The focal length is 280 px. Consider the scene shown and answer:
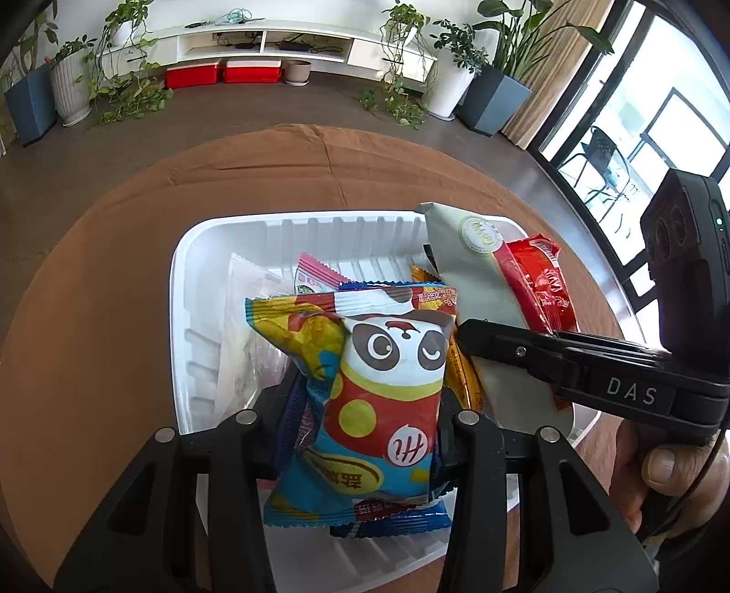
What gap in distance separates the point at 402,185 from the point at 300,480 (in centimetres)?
27.1

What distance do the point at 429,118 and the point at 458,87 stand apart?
0.34 metres

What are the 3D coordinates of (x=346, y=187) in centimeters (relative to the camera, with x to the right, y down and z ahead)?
(-1.0, -9.4, 24.8)

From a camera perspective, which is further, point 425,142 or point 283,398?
point 425,142

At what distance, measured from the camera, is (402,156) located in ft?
0.99

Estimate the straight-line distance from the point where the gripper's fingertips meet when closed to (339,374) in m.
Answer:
0.05

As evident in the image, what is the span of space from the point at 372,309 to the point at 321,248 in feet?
0.33

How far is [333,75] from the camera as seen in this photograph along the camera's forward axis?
1634 millimetres

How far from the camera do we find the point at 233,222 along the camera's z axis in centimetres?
15.1

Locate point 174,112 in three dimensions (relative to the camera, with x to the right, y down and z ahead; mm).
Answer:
(-976, -951, 1038)

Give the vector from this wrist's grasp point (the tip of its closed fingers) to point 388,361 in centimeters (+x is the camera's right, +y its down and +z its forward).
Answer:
(1.0, -1.4, -5.0)

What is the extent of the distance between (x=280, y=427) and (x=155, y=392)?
0.340 ft

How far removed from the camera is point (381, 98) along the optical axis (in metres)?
1.52

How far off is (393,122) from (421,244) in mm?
1560

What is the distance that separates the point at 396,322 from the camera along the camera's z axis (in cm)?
9.0

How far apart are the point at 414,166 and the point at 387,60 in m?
1.62

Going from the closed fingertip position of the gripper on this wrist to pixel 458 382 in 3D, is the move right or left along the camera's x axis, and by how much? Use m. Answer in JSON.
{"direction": "right", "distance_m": 0.053}

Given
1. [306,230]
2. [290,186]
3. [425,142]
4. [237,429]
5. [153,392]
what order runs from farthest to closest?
[425,142] > [290,186] > [306,230] > [153,392] > [237,429]

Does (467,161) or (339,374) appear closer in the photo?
(339,374)

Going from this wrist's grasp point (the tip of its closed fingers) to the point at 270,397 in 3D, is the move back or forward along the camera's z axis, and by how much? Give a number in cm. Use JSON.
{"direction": "back", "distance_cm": 4.5}

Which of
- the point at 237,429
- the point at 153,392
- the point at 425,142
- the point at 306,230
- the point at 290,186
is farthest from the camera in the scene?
the point at 425,142

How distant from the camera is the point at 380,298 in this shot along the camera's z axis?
0.337ft

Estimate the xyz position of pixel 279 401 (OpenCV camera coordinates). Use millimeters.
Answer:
(-25, 36, 84)

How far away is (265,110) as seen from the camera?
1.19 metres

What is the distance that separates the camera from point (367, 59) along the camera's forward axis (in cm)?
127.6

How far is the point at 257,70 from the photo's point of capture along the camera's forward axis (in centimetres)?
125.1

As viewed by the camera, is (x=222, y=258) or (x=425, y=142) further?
(x=425, y=142)
